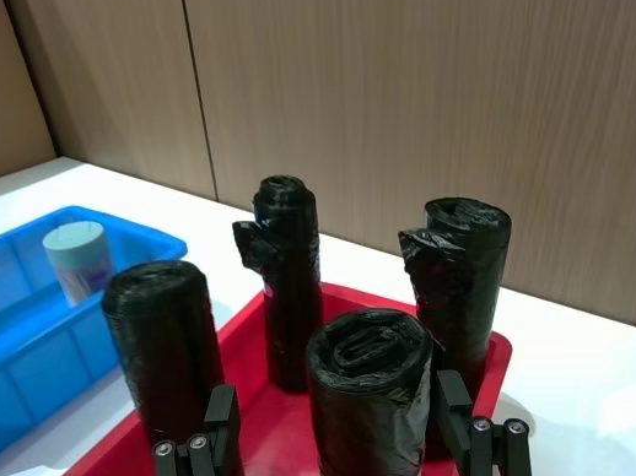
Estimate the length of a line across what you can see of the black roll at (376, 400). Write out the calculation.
Actual size ≈ 4.4 cm
Edge pixels: (310, 397), (429, 403)
Apparent size = sqrt((429 - 310)^2 + (403 - 397)^2) = 119 px
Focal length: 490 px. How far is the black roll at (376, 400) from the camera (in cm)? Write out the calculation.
Distance from the camera = focal length * actual size / apparent size = 490 * 4.4 / 119 = 18.1 cm
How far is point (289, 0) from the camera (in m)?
0.47
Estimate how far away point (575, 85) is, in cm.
36.2
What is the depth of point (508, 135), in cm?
40.7
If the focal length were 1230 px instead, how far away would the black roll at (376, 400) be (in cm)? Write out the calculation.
Distance from the camera = focal length * actual size / apparent size = 1230 * 4.4 / 119 = 45.5 cm
